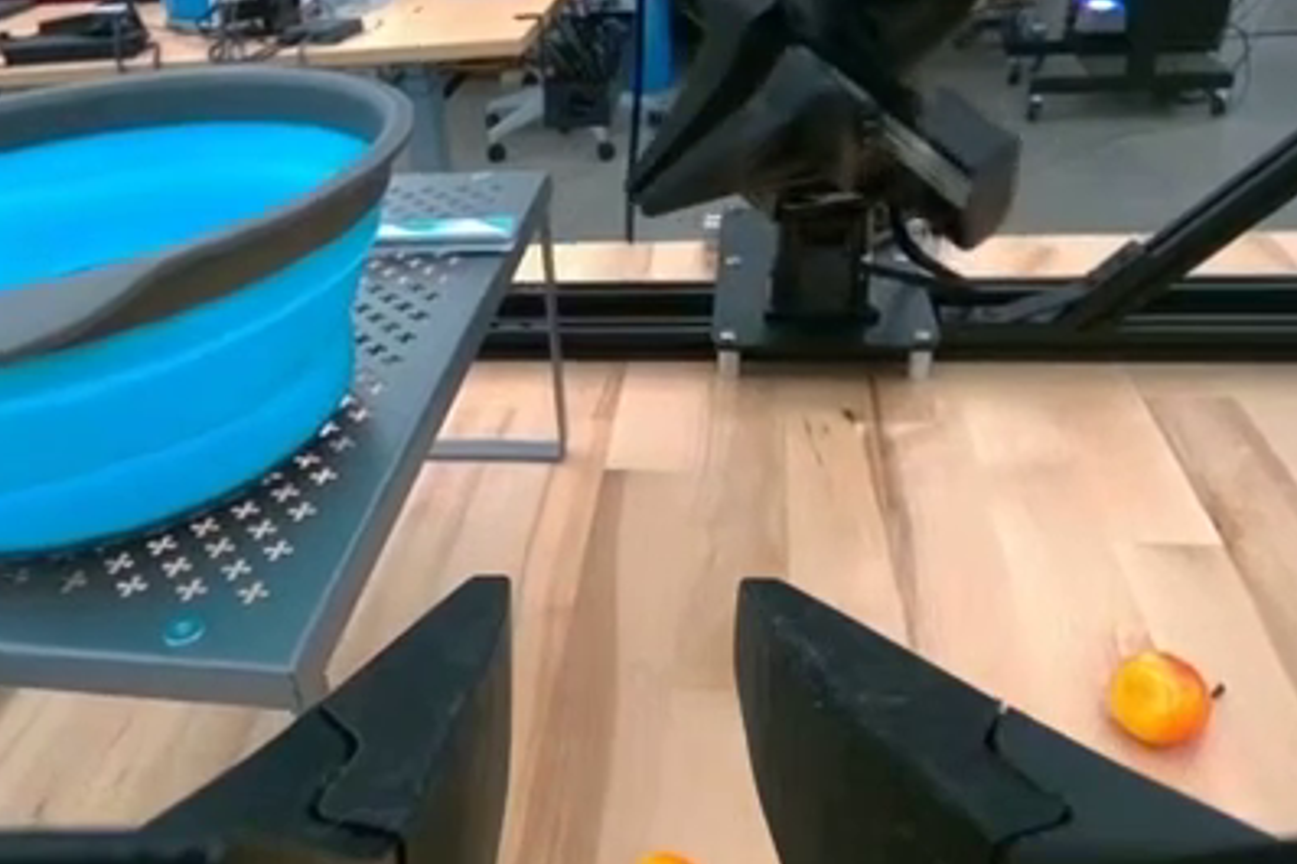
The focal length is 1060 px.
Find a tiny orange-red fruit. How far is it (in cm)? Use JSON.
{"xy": [1158, 686], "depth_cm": 36.3}
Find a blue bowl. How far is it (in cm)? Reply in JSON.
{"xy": [27, 327], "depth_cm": 18.3}
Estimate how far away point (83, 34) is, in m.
1.966
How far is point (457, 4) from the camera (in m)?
2.066
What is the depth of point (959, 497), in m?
0.501
